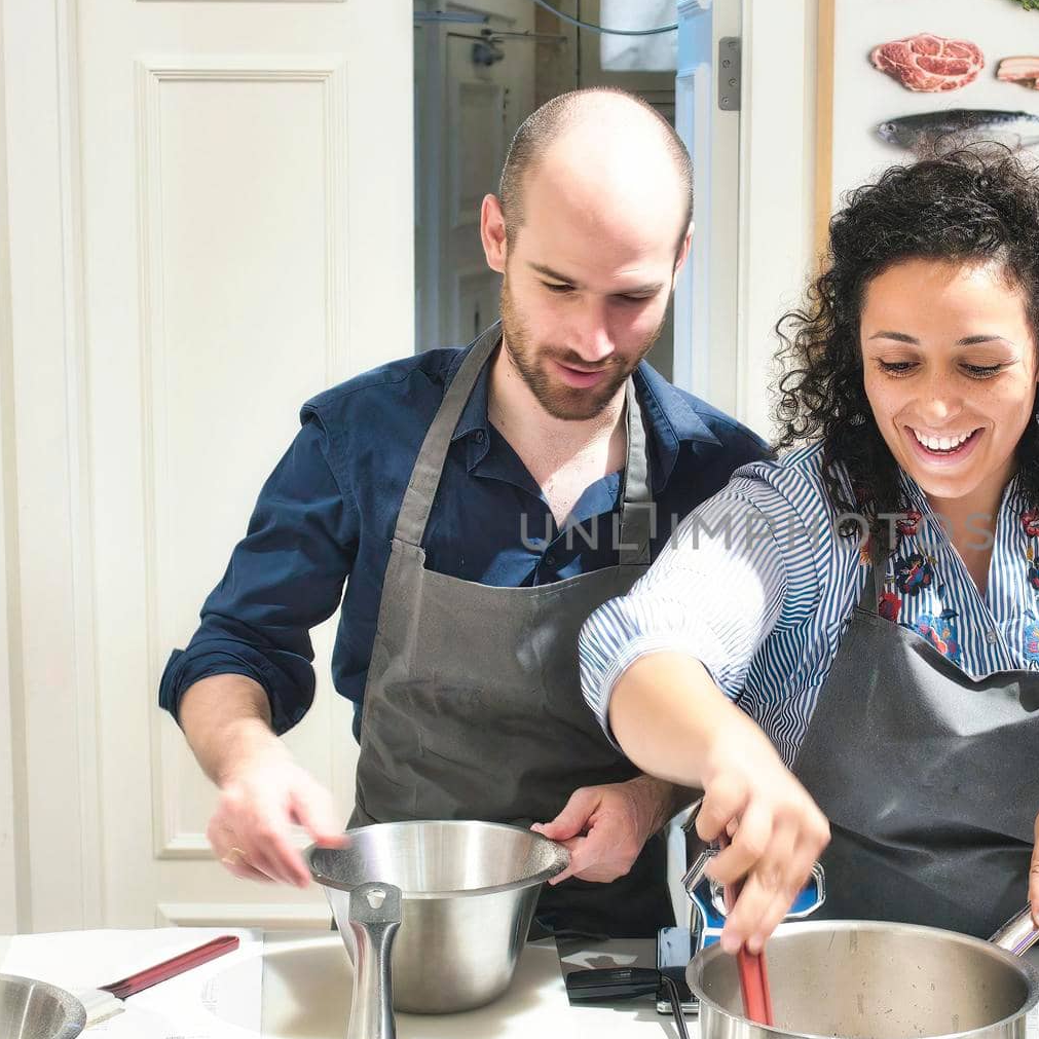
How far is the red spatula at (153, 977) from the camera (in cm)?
134.5
